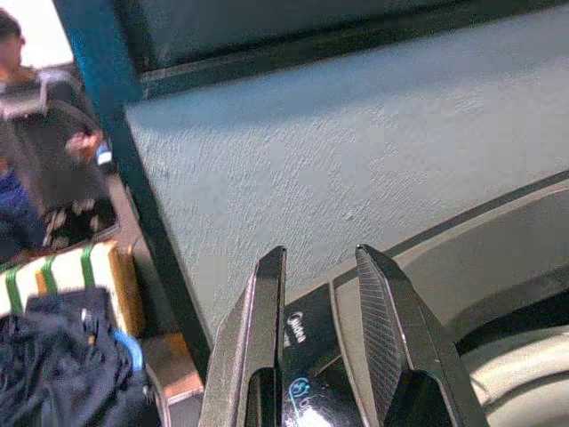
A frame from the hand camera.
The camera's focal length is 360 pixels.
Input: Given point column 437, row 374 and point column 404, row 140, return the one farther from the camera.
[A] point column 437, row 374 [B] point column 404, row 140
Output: B
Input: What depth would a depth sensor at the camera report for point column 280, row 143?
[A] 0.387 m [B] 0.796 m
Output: A
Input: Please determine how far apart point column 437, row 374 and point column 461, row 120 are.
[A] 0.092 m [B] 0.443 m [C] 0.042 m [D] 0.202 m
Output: B
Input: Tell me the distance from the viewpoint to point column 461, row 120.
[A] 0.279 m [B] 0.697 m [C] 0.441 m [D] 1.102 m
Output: C
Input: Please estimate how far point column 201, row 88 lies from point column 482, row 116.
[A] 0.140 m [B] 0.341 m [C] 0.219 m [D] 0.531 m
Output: B
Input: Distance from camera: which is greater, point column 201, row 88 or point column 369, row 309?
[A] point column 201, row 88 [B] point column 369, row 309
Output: A
